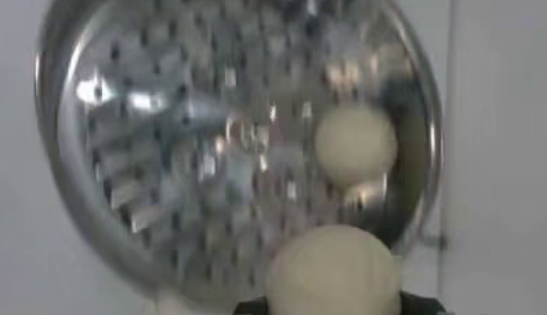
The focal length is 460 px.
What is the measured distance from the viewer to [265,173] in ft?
1.278

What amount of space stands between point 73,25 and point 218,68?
0.111 m

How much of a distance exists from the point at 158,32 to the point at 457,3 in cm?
52.5

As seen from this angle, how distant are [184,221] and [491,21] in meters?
0.532

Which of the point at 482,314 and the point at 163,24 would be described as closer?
the point at 163,24

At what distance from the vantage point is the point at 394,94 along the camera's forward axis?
414mm

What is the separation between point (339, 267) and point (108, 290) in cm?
32.9

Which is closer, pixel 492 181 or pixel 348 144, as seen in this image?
pixel 348 144

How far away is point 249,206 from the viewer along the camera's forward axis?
0.378 meters

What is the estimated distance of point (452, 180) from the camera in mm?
623

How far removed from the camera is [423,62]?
39.9 cm

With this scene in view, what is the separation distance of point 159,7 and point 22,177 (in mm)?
220

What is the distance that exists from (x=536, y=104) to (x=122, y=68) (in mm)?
462

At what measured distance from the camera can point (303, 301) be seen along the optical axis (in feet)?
0.674

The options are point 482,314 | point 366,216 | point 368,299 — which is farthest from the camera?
point 482,314

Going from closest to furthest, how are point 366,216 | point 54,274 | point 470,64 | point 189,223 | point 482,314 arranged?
1. point 189,223
2. point 366,216
3. point 54,274
4. point 482,314
5. point 470,64

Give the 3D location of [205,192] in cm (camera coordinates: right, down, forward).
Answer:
(-5.3, 2.9, 36.9)

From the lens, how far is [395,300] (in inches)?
8.43

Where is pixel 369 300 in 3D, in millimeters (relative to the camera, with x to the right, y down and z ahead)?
(45, 67, 205)

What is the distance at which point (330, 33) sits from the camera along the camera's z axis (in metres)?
0.430

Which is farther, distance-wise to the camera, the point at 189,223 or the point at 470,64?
the point at 470,64

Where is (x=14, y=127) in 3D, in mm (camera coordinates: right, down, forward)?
(-254, -28, 478)

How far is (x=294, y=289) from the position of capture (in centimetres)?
21.0
